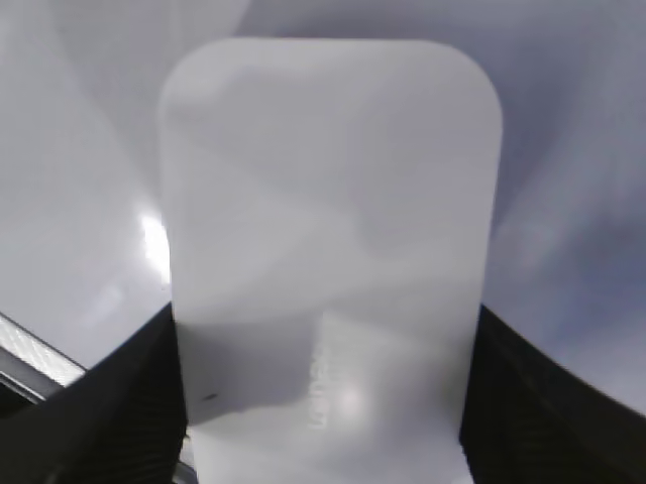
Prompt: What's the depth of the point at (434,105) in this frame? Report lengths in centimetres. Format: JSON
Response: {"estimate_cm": 8.7}

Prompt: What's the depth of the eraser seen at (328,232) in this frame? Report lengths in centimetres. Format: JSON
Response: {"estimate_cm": 9.5}

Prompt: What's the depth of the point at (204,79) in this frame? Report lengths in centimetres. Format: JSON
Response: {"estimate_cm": 8.7}

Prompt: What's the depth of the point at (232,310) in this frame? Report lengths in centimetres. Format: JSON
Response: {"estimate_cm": 10.1}

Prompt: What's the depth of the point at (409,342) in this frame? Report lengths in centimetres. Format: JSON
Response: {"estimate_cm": 10.3}

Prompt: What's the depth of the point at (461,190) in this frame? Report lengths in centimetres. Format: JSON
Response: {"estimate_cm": 9.2}

